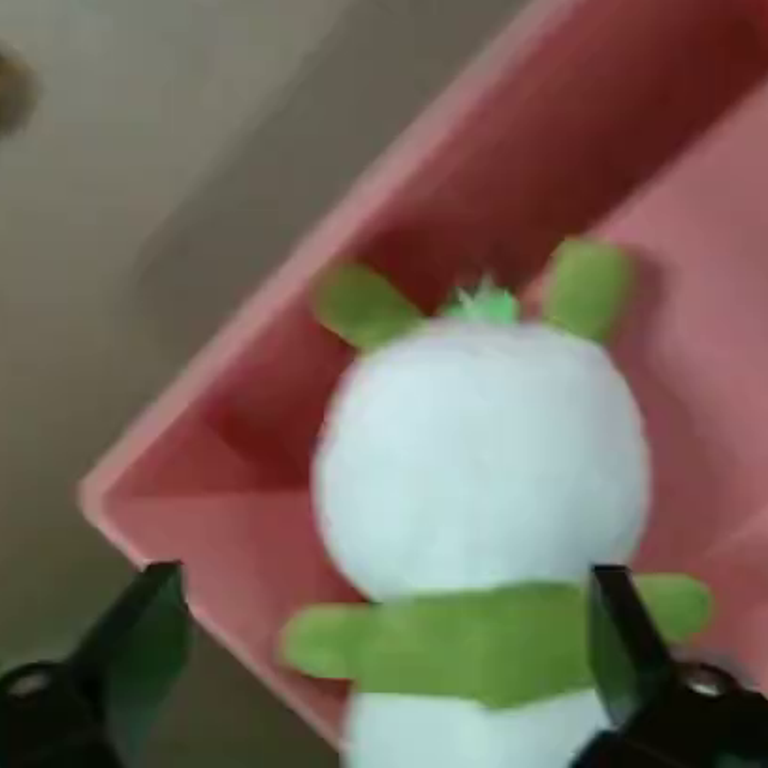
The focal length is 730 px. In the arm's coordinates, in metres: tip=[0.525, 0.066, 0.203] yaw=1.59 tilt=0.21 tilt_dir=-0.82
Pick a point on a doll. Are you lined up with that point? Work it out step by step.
Doll: pixel (479, 467)
Spot straight below the gripper: (450, 414)
Offset right in the image ≈ 0.011 m
Offset up in the image ≈ -0.015 m
Image right, in the arm's axes = (cos(yaw), sin(yaw)) = (cos(1.59), sin(1.59)) = (-0.019, 1.000)
Image up, in the arm's axes = (-sin(yaw), cos(yaw)) = (-1.000, -0.019)
Move = offset right · image right + offset up · image up = 0.011 · (-0.019, 1.000) + (-0.015) · (-1.000, -0.019) = (0.015, 0.011) m
Target = tip + move = (0.525, 0.066) + (0.015, 0.011) = (0.540, 0.077) m
Distance to move = √(0.015² + 0.011²) = 0.019 m
Lined up (within 0.02 m)? 0.019 < 0.02, so yes
